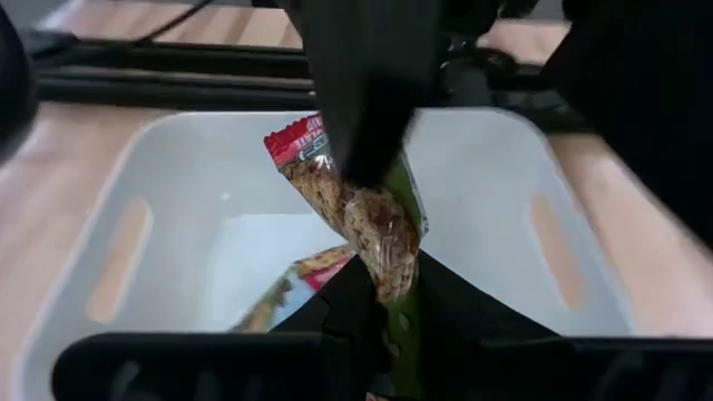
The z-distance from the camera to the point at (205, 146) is 18.9 cm.
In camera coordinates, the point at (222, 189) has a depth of 21.5 cm.
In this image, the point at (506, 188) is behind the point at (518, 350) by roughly 15.2 cm.
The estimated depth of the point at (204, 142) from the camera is 18.7 cm.
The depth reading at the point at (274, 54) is 32.8 cm.
